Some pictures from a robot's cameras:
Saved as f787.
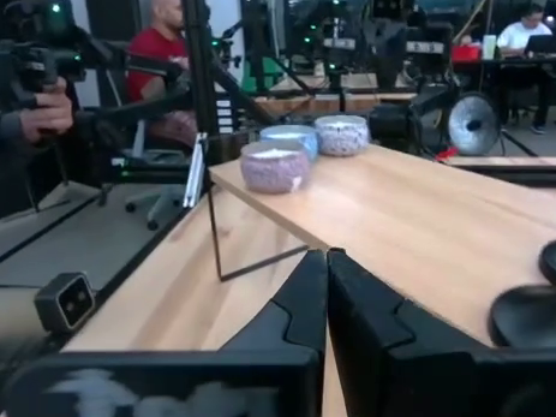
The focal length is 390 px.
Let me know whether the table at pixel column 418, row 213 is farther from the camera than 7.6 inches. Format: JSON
{"value": true}
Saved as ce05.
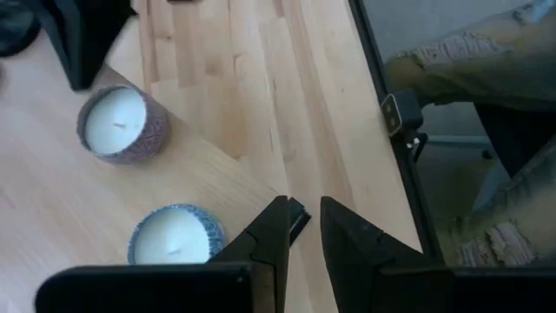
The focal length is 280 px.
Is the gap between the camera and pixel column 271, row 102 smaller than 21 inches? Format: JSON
{"value": true}
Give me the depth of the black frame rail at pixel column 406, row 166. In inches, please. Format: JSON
{"value_in": 13.7}
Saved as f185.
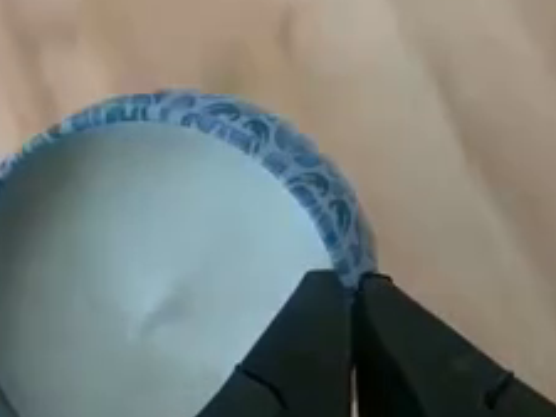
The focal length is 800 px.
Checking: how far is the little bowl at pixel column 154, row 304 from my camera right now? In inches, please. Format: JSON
{"value_in": 4.5}
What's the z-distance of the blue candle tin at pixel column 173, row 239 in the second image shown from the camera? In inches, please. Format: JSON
{"value_in": 7.1}
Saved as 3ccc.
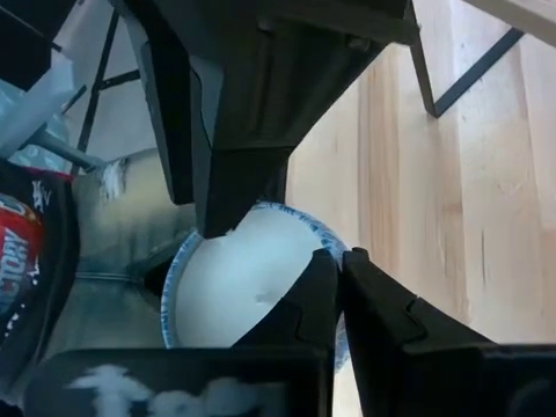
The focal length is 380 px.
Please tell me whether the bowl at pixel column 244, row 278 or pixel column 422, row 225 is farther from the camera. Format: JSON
{"value": "pixel column 422, row 225"}
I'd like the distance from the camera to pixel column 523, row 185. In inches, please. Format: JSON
{"value_in": 9.2}
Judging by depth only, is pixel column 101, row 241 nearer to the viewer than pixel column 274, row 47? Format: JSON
{"value": false}
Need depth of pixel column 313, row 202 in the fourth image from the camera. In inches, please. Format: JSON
{"value_in": 12.1}
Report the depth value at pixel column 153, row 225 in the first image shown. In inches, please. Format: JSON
{"value_in": 98.1}
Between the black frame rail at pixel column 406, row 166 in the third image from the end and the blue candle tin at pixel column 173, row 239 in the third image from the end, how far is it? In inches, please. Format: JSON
{"value_in": 11.2}
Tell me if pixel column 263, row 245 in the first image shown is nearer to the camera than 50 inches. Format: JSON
{"value": true}
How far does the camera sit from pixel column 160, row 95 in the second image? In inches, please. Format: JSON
{"value_in": 16.4}
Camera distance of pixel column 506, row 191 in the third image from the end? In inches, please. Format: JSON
{"value_in": 22.6}
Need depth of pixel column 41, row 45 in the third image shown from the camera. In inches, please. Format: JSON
{"value_in": 16.1}
